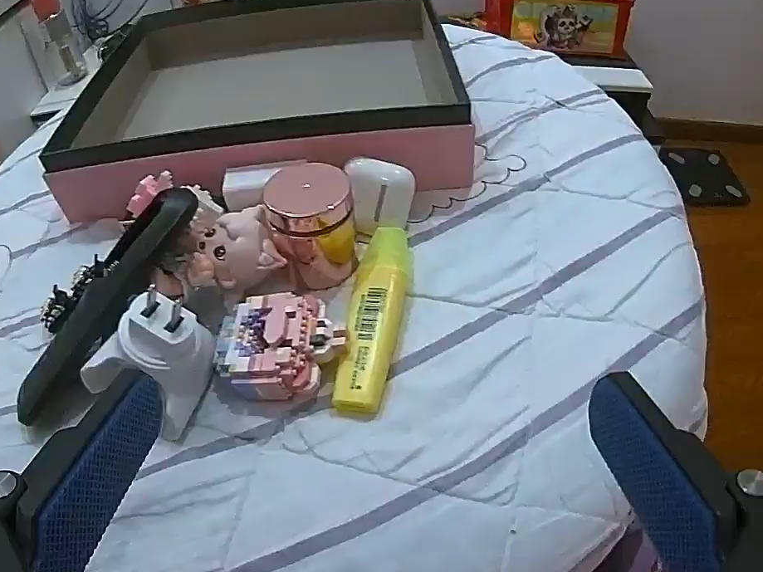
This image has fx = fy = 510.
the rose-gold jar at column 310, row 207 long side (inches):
2.6
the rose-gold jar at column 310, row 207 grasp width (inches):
1.6
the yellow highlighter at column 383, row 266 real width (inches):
1.0
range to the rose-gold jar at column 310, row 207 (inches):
9.6
